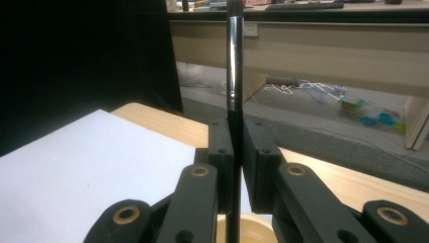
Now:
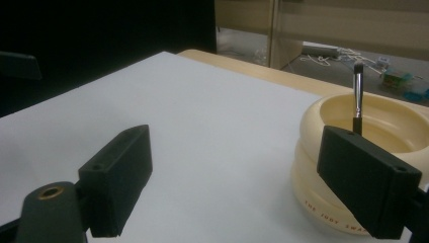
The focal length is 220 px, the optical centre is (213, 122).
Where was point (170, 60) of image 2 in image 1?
[100, 122]
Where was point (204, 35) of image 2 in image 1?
[164, 75]
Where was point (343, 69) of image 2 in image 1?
[305, 96]
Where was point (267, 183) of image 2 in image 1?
out of view
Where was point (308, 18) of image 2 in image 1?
[264, 54]
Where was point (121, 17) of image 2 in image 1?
[65, 67]
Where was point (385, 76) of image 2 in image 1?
[342, 103]
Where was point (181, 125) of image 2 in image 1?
[85, 219]
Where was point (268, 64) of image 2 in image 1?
hidden
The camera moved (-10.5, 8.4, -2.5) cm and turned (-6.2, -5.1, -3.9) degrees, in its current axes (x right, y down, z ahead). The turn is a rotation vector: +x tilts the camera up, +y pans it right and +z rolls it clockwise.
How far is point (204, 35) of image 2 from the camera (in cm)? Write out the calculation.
In image 1: (164, 75)
Lens distortion: small
Without the rotation = (164, 75) rotated by (6.2, 5.1, 3.9) degrees = (187, 48)
Parallax in x = 187 - 204 = -17 px
Pixels from centre = 187 - 213 = -26 px
Depth = (focal length * move right - pixels from centre * move ahead) / parallax = (220 * (-10.5) - (-26) * (-2.5)) / (-17) = (-2310 - 65) / (-17) = -2375 / (-17) = 139.7 cm
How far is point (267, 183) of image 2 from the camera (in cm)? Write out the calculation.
In image 1: out of view, so can't triangulate
Depth: about 25.3 cm
